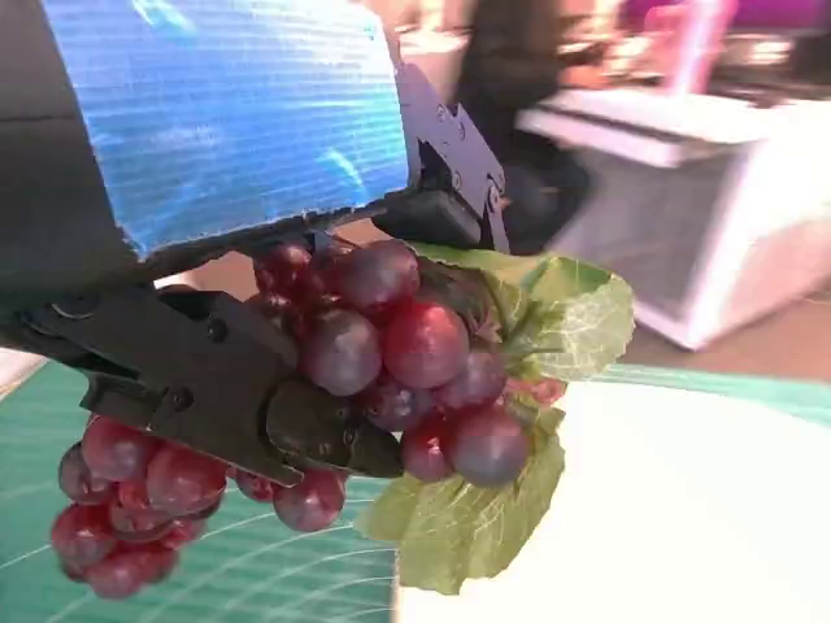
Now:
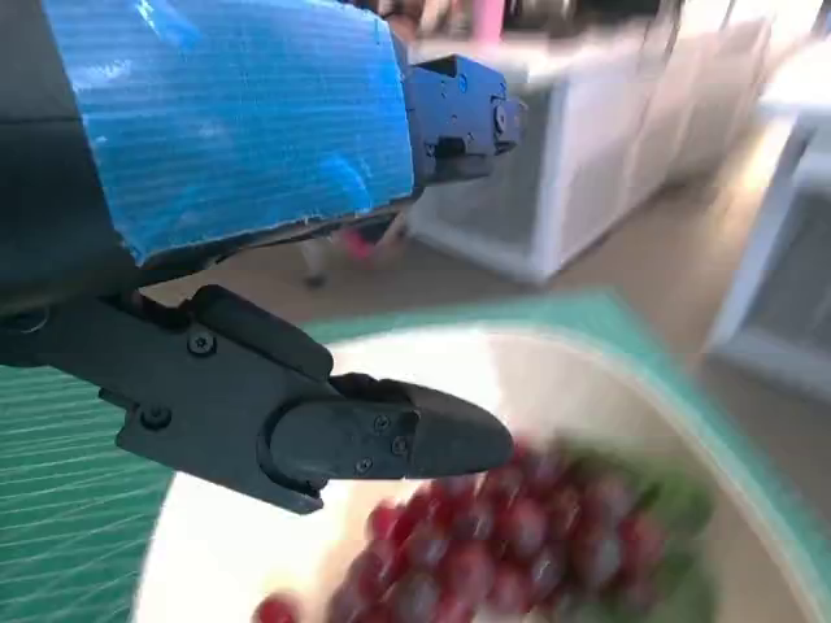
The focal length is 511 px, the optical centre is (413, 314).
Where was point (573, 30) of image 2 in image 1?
[779, 87]
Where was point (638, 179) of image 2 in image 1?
[825, 257]
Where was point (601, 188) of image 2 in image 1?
[779, 261]
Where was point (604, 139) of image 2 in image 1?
[794, 208]
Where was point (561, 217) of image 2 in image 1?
[726, 284]
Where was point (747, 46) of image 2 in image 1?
out of view
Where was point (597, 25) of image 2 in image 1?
[812, 84]
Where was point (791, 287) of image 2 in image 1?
out of view
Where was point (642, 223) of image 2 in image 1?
[819, 306]
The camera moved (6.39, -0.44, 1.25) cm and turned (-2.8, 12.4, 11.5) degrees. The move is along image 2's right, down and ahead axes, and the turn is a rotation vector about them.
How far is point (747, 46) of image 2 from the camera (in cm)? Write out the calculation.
Match in image 1: out of view, so can't triangulate
Depth: about 194.6 cm
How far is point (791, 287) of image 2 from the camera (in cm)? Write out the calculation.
Match in image 1: out of view, so can't triangulate
Depth: about 109.9 cm
